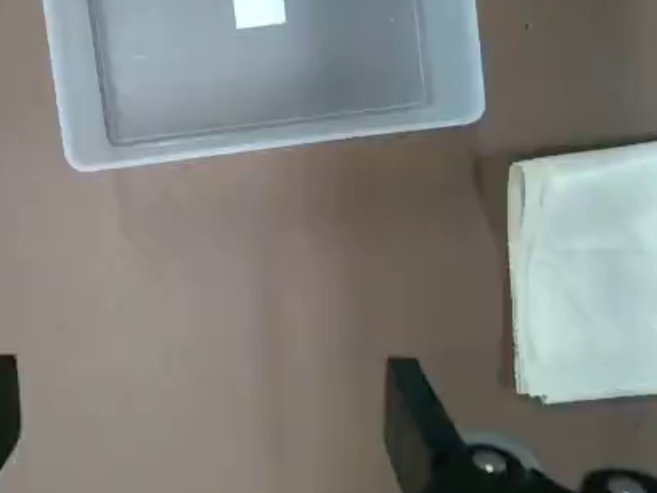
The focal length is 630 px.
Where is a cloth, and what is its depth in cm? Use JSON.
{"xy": [627, 236], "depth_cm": 56.5}
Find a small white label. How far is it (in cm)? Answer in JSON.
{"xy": [259, 7], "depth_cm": 56.8}
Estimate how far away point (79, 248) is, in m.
0.585
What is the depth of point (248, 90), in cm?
57.5
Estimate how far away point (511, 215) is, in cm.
57.6
